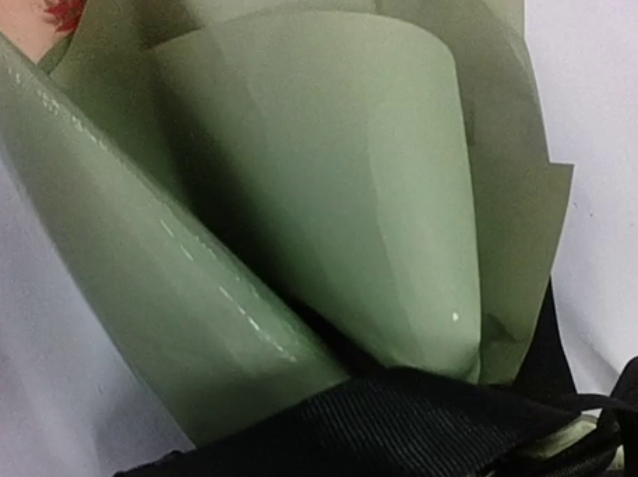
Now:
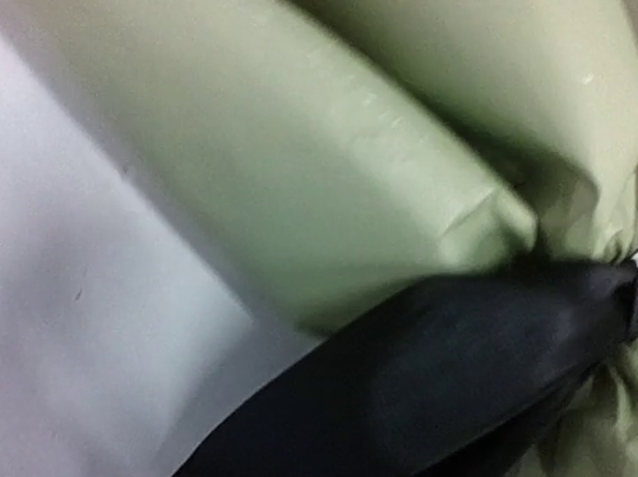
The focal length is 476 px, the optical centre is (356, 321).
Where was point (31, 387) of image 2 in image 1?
out of view
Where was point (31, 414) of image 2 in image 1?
out of view
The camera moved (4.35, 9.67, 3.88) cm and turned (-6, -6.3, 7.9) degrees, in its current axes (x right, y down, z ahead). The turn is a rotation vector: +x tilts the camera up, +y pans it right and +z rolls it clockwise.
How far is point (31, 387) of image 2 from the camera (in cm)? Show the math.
Match in image 1: out of view, so can't triangulate
Depth by eye ≈ 9.2 cm
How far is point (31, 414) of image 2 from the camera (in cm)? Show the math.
Match in image 1: out of view, so can't triangulate
Depth by eye ≈ 9.2 cm
